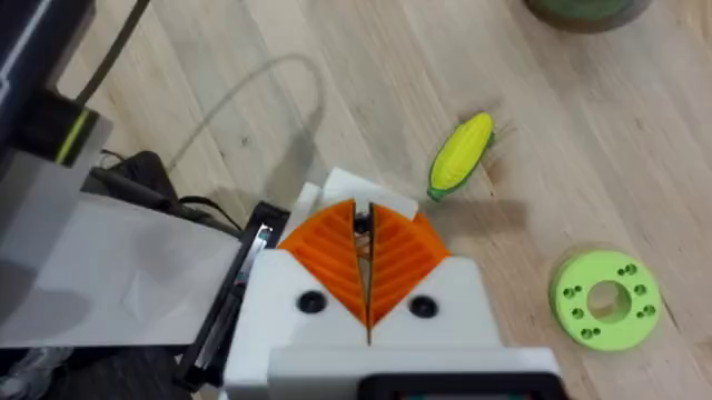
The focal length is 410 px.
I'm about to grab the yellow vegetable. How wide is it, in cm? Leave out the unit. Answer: 3.7
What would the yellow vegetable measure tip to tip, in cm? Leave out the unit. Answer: 9.5
